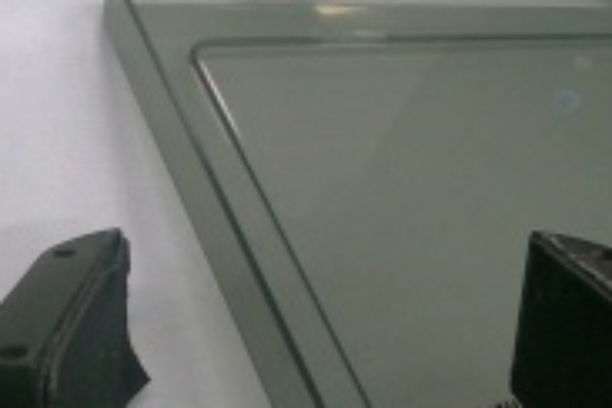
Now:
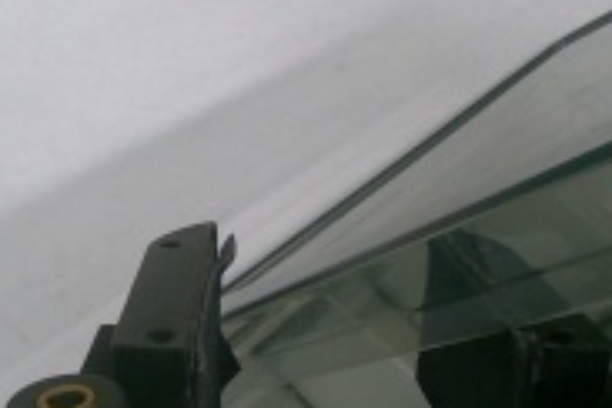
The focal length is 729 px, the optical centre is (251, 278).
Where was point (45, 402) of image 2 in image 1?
on the gripper
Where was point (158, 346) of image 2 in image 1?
on the gripper
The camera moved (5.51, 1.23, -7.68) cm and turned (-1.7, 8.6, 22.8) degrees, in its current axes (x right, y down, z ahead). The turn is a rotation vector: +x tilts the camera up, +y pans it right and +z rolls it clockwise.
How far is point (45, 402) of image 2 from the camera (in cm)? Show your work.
Same point in image 1: it moves with the camera, so can't triangulate
Estimated depth ~ 7.4 cm
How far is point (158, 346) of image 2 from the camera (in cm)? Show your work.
Same point in image 1: it moves with the camera, so can't triangulate
Estimated depth ~ 7.9 cm
